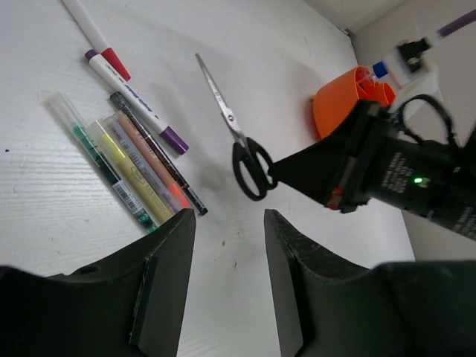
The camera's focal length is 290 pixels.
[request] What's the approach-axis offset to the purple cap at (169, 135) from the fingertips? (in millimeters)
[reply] 134mm.
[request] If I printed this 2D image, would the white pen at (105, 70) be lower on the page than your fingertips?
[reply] No.
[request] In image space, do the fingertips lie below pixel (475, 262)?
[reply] No.
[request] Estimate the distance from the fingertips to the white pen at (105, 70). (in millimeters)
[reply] 194mm.
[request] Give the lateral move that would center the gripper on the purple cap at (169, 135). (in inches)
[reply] Left 2.5in.
